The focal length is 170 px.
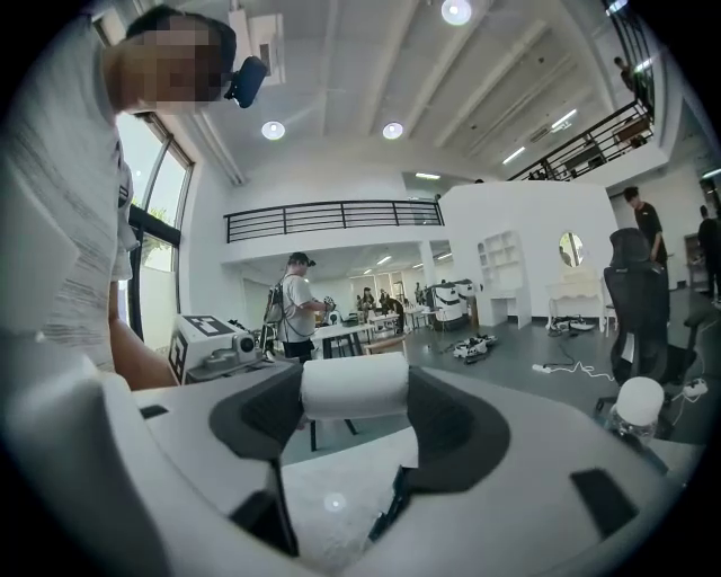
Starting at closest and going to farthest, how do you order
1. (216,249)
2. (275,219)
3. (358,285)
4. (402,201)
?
(216,249)
(275,219)
(402,201)
(358,285)

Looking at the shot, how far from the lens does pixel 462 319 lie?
3471mm

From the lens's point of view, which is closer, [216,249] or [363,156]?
[216,249]

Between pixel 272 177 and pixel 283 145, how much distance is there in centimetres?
112.1

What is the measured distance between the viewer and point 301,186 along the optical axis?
4042 mm

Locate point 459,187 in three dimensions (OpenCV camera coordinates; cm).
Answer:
(258.4, -248.7, 363.5)

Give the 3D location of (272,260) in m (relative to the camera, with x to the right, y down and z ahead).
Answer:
(-2.306, -0.636, 4.247)

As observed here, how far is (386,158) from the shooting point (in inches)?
179.17

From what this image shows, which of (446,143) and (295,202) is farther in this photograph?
(446,143)

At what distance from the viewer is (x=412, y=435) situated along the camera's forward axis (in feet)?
1.09

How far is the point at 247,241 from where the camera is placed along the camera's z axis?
3639 mm

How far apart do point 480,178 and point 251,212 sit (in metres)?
8.17

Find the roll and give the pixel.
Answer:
(354, 385)

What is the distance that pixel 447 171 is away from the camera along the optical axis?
16.273 ft

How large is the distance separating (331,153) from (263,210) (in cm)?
256.2

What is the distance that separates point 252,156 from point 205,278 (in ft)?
12.07

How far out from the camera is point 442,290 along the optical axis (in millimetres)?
3486

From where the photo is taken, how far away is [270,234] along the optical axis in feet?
12.55
